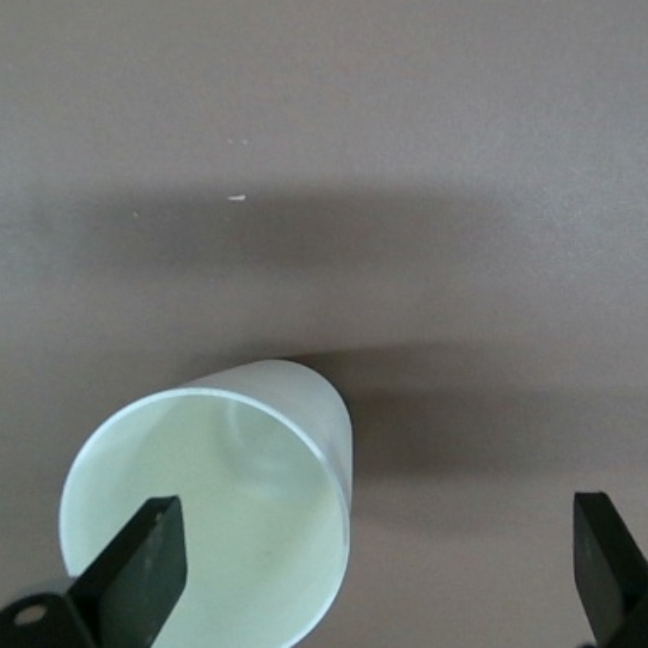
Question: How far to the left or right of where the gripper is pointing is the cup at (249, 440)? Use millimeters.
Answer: That's 53 mm to the left.

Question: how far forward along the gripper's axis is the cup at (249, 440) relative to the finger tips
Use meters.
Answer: About 0.082 m, forward only.

